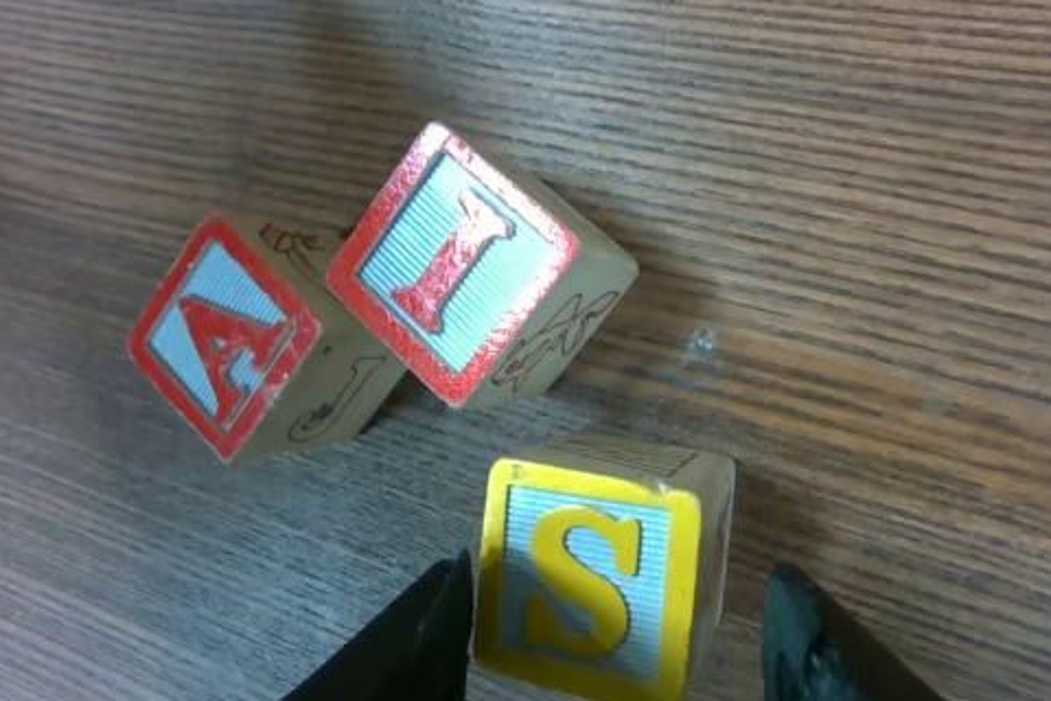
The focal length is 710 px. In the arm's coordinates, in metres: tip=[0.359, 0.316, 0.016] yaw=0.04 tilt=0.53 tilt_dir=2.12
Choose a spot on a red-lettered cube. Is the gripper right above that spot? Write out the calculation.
Red-lettered cube: pixel (270, 369)
Spot straight below the gripper: (615, 596)
Offset right in the picture: about -0.054 m
Offset up in the picture: about 0.030 m
Picture right, in the arm's axes = (cos(yaw), sin(yaw)) = (cos(0.04), sin(0.04)) = (0.999, 0.040)
Picture up, in the arm's axes = (-sin(yaw), cos(yaw)) = (-0.040, 0.999)
Move = offset right * picture right + offset up * picture up = -0.054 * (0.999, 0.040) + 0.030 * (-0.040, 0.999) = (-0.055, 0.028) m
Goal = tip + move = (0.359, 0.316) + (-0.055, 0.028) = (0.304, 0.344) m
Distance to move = sqrt((-0.055)^2 + 0.028^2) = 0.062 m
Lined up (within 0.02 m)? 0.062 >= 0.02, so no
